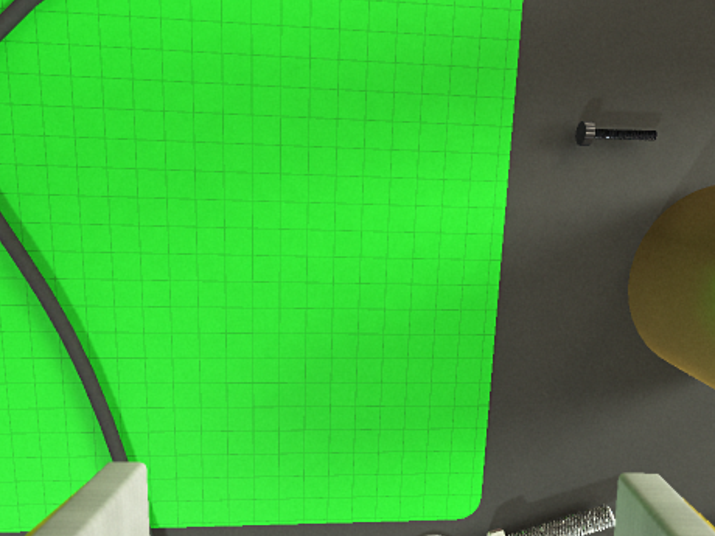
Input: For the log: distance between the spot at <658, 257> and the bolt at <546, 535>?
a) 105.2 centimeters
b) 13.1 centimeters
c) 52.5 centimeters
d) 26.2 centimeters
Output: b
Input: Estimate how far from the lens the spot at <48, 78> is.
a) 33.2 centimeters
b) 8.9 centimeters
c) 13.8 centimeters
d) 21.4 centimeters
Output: d
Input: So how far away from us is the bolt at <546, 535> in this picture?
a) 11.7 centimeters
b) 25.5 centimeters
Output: b
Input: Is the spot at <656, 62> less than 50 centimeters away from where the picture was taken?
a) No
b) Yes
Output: b
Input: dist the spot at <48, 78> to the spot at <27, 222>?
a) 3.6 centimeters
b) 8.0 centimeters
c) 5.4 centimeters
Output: c
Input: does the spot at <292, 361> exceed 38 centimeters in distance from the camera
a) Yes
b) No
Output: b
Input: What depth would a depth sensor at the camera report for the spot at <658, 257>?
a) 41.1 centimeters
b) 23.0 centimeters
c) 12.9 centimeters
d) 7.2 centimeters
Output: b
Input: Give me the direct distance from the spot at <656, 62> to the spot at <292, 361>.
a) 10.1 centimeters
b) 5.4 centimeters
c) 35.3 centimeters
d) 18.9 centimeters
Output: d
